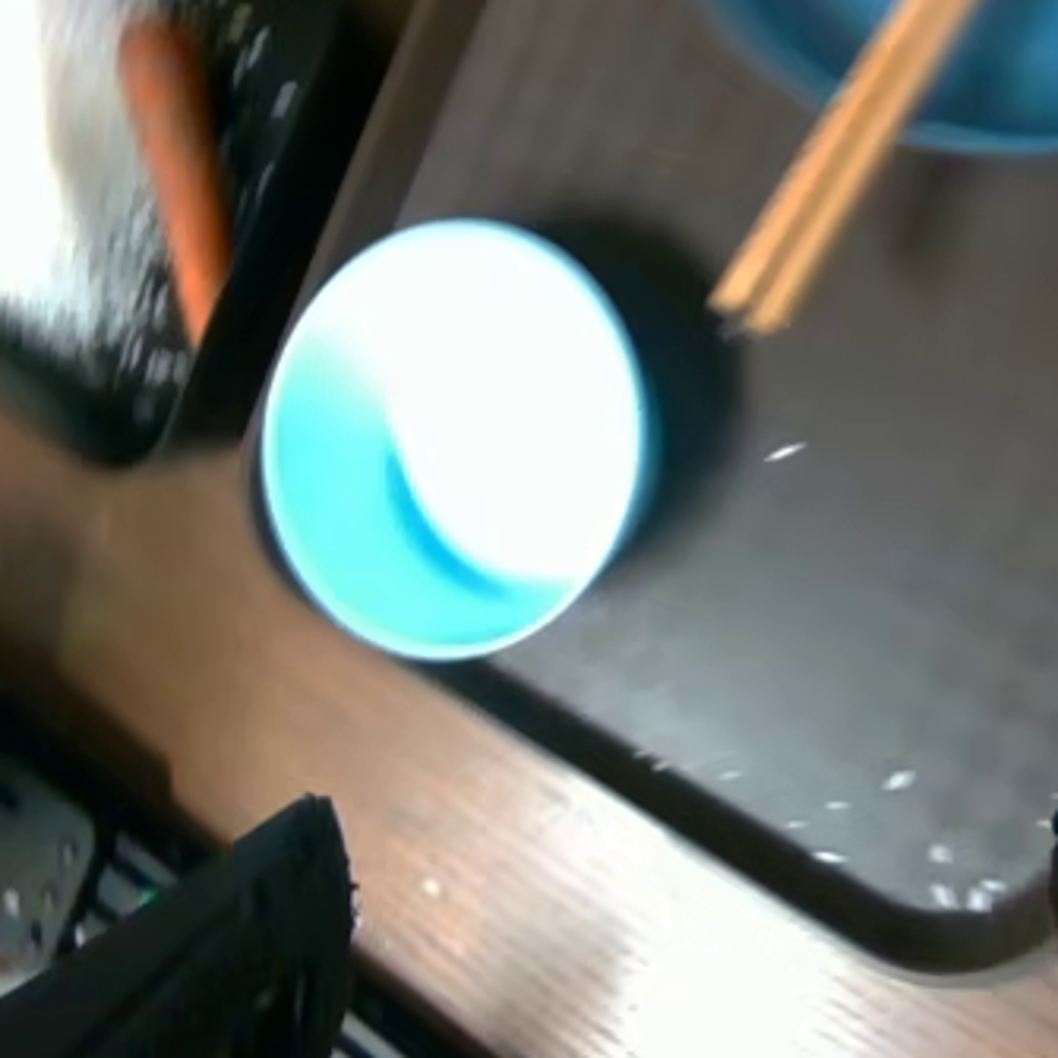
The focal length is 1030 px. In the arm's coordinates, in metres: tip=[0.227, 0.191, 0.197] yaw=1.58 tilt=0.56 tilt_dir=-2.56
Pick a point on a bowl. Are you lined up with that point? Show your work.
Bowl: pixel (453, 427)
Where the gripper would land: (920, 657)
Error right in the picture ≈ -0.150 m
Error up in the picture ≈ 0.070 m
Picture right, in the arm's axes = (cos(yaw), sin(yaw)) = (cos(1.58), sin(1.58)) = (-0.009, 1.000)
Picture up, in the arm's axes = (-sin(yaw), cos(yaw)) = (-1.000, -0.009)
Move = error right × picture right + error up × picture up = -0.150 × (-0.009, 1.000) + 0.070 × (-1.000, -0.009) = (-0.069, -0.151) m
Target = tip + move = (0.227, 0.191) + (-0.069, -0.151) = (0.158, 0.040) m
Distance to move = √((-0.069)² + (-0.151)²) = 0.166 m
Lined up (within 0.02 m)? 0.166 ≥ 0.02, so no
